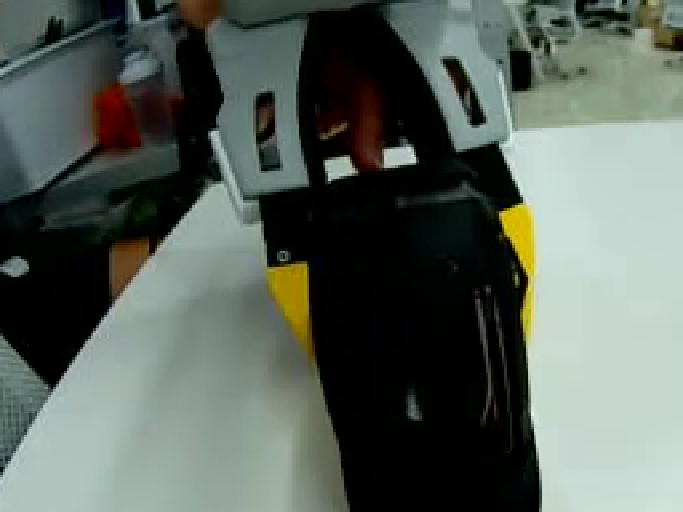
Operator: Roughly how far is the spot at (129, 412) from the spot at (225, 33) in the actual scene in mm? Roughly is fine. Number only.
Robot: 148
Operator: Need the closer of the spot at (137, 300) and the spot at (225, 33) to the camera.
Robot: spot at (225, 33)
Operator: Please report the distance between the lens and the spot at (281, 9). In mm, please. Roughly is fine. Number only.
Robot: 161
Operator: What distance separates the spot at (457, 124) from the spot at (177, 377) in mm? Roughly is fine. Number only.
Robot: 152
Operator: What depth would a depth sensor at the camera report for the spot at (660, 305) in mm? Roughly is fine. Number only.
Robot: 197
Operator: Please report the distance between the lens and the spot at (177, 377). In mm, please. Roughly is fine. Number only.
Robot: 230
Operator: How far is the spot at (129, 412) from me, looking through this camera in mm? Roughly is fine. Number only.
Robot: 215
